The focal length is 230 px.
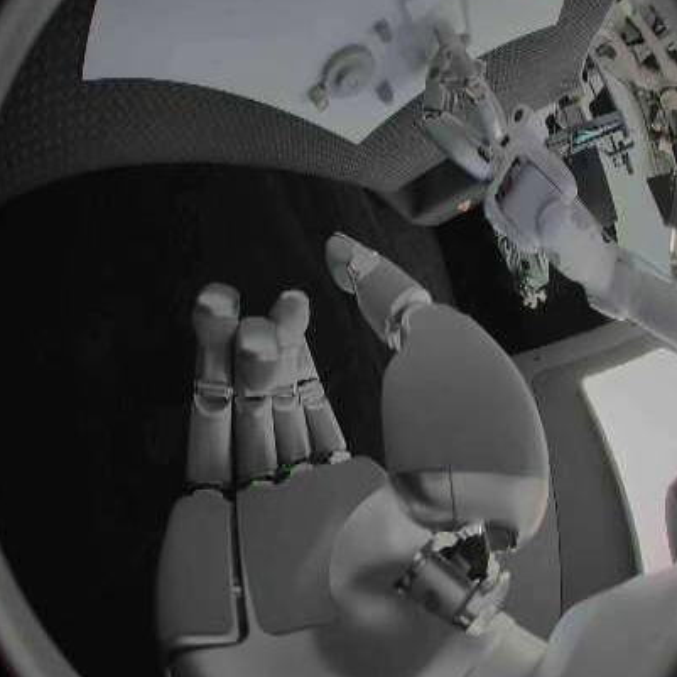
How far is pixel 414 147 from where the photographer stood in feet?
1.526

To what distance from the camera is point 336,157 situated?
0.394 m

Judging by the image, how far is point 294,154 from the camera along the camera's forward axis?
0.323 metres

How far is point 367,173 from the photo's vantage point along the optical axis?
51.8cm

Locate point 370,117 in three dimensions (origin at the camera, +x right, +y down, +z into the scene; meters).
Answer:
(0.049, -0.287, 0.300)

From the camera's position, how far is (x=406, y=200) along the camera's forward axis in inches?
54.04

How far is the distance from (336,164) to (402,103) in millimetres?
170

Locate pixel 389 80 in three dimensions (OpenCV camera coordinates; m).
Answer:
(0.065, -0.280, 0.226)

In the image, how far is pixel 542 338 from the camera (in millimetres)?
2195

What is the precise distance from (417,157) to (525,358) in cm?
300.0

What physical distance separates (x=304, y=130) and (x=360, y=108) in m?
0.087

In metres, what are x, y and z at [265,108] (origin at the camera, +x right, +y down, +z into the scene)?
(-0.088, -0.213, 0.207)

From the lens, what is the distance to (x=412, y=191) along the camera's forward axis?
140.6cm

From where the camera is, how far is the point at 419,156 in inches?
20.73

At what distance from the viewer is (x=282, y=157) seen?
31.9cm
